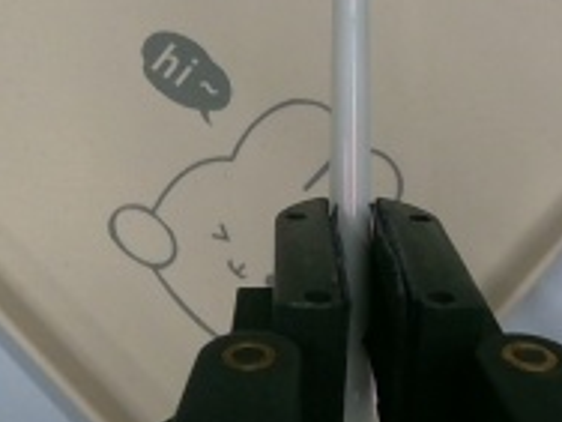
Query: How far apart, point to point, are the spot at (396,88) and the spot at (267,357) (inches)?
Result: About 5.4 inches, straight-line.
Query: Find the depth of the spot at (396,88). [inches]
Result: 7.6 inches, roughly.
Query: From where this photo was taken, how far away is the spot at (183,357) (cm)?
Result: The depth is 17.6 centimeters.
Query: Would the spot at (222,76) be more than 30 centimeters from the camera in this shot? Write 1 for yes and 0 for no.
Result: 0
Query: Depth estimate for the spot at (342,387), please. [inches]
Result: I'd say 3.1 inches.
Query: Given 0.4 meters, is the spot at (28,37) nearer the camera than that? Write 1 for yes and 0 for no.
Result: 1
